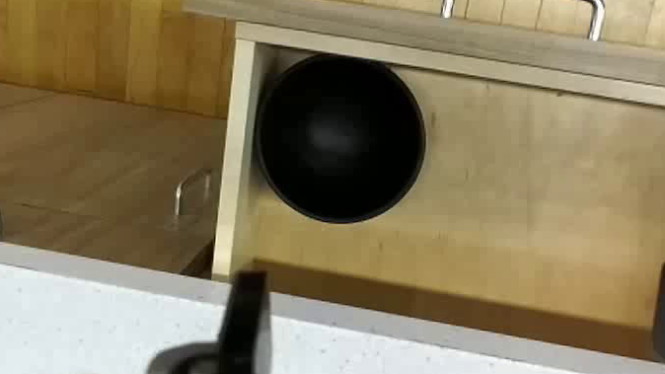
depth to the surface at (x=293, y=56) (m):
0.52
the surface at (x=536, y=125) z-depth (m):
0.56
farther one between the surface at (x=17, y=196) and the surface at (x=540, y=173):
surface at (x=17, y=196)
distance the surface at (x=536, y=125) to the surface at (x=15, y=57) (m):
1.07
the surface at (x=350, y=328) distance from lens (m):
0.44
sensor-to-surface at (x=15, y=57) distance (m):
1.32
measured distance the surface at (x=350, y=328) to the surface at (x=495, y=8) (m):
0.87
